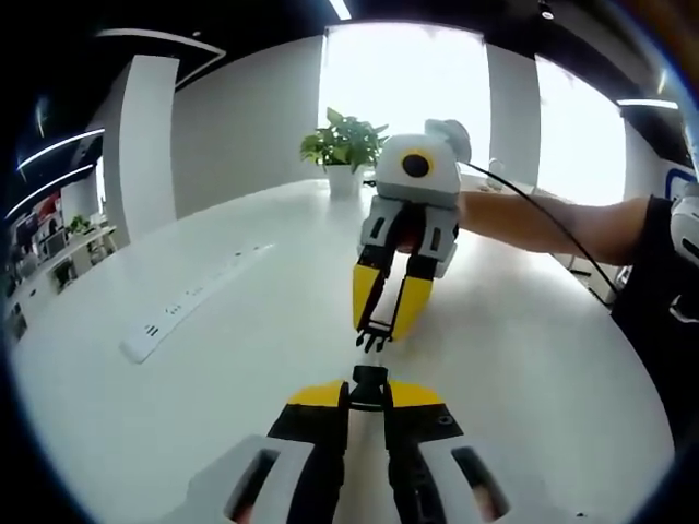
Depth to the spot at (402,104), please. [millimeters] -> ~1730 millimetres
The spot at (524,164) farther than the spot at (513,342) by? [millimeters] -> ~1484 millimetres
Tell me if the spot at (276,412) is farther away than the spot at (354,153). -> No
